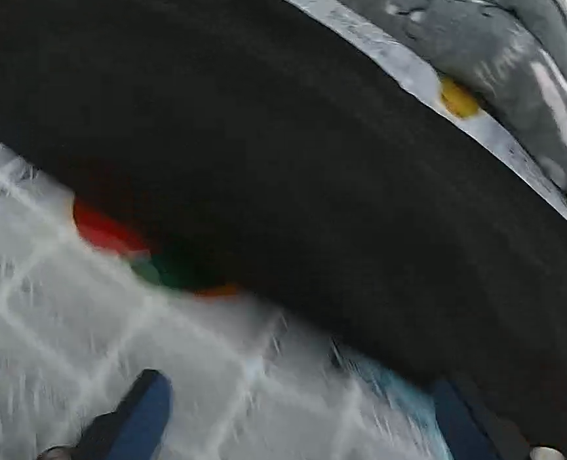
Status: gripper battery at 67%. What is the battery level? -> The gripper battery is at 67%.
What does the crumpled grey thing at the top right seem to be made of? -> It seems to be made of fabric or a similar soft material.
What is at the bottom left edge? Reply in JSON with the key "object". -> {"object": "gripper finger"}
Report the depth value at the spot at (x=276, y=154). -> 177 mm
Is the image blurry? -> Yes, it is blurry.
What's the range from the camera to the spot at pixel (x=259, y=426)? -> 120 mm
